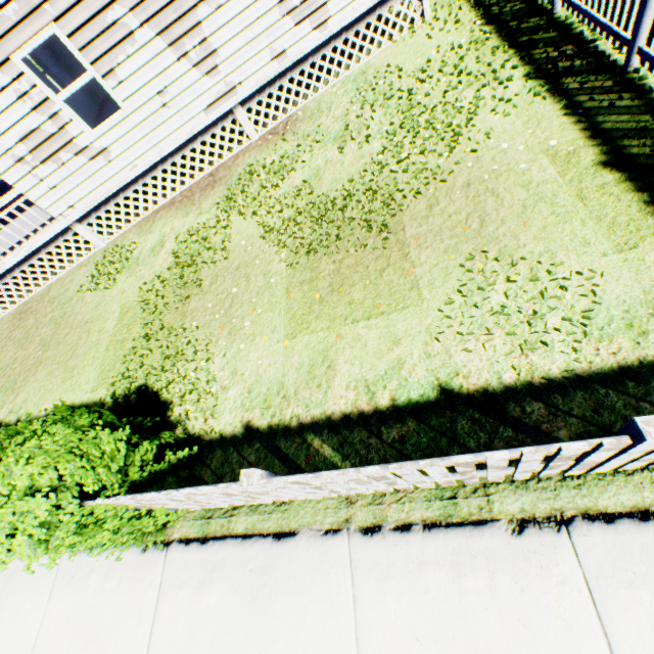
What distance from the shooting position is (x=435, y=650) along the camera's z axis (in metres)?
2.48

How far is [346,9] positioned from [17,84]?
22.3 feet

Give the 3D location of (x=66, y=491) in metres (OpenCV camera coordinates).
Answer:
(-2.25, 1.42, 2.83)

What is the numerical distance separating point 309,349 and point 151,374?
295cm

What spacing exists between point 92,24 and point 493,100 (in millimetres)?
7296

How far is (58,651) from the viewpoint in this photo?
367 cm

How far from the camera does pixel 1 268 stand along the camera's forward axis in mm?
8242

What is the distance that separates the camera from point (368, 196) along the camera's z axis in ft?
17.9

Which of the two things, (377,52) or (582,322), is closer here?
(582,322)

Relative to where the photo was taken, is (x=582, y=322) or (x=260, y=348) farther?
(x=260, y=348)

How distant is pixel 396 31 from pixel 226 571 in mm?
10935

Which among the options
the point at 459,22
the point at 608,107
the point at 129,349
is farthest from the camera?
the point at 459,22

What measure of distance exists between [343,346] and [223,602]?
2946mm

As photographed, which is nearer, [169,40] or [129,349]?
[129,349]

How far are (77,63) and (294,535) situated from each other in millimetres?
18813

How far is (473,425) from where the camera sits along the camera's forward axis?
126 inches

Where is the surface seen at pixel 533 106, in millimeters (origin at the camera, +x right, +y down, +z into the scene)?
(3169, -3372, 5008)

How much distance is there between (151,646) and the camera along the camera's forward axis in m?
3.30

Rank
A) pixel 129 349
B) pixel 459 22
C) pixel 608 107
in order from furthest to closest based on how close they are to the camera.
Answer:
pixel 459 22
pixel 129 349
pixel 608 107

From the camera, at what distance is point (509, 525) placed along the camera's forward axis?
8.73ft

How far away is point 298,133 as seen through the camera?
7617mm

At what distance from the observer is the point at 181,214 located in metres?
8.00

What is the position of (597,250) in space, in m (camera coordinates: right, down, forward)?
(2.94, -0.83, 3.56)
